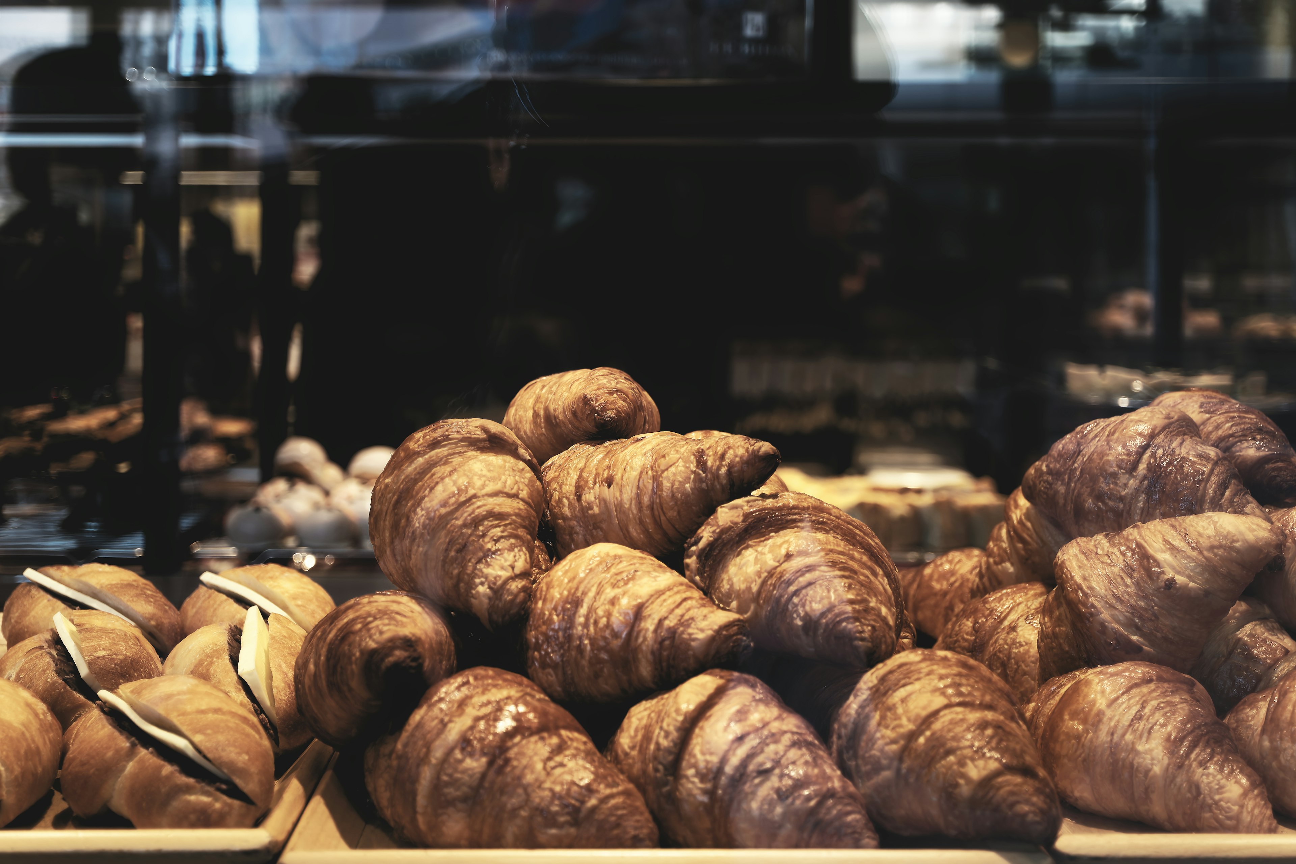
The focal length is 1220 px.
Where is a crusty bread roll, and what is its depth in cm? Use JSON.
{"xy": [162, 768], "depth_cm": 57.6}
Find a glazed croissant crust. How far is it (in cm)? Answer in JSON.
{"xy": [502, 772], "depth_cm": 54.2}
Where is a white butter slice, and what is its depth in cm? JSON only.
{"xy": [160, 728], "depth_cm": 59.3}
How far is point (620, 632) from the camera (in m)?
0.58
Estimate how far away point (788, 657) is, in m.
0.60
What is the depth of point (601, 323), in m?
0.78
